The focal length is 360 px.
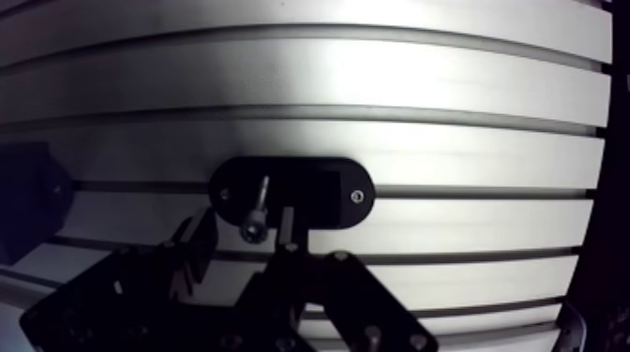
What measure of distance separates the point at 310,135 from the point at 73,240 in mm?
221

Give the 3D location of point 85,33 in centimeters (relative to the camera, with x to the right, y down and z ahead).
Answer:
(-15.9, -10.8, 20.0)

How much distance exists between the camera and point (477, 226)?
23.3 cm

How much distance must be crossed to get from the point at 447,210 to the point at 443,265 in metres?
0.043

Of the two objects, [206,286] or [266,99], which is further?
[206,286]

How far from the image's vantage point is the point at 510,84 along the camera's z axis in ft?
0.664

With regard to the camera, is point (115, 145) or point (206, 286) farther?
point (206, 286)

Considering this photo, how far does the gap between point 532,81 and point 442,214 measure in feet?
0.367

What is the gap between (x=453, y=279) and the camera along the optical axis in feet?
0.809

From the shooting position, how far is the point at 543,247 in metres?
0.237

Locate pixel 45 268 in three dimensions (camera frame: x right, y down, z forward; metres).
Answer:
(-0.250, 0.078, 0.263)

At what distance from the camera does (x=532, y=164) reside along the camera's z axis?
218 millimetres

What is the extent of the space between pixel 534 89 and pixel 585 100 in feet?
0.163

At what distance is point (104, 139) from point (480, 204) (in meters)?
0.268

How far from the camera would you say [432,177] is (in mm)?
223

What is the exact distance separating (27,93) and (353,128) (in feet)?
0.836

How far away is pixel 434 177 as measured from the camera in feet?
0.732

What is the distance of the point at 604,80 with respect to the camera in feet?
0.637

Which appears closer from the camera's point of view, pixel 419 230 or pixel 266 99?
pixel 266 99

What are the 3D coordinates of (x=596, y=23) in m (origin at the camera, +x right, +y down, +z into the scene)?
(0.210, -0.119, 0.182)

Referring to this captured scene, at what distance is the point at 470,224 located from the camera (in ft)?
0.765
